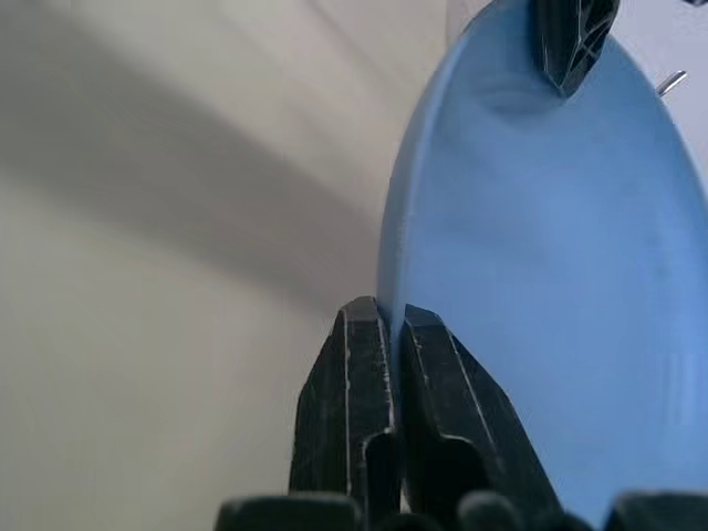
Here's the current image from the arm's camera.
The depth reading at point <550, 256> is 5.9 inches.
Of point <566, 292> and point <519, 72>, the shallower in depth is point <519, 72>.
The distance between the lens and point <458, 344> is 2.9 inches.
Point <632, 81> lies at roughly 6.5 inches from the camera.
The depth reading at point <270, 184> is 8.4 inches.
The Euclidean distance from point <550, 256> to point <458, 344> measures 3.7 inches.
